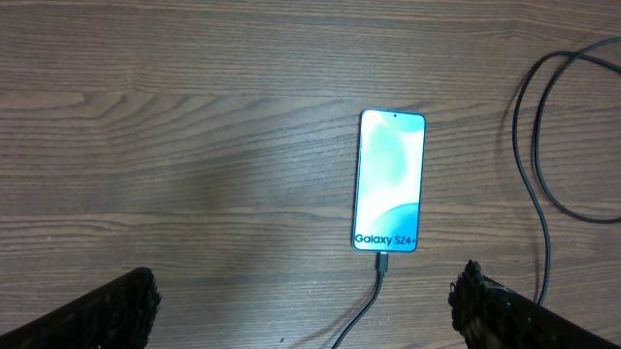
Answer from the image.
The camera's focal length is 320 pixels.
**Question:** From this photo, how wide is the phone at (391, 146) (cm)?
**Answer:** about 7.5 cm

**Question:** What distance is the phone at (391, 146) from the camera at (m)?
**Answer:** about 0.352 m

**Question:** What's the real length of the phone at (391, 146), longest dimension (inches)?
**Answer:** about 6.1 in

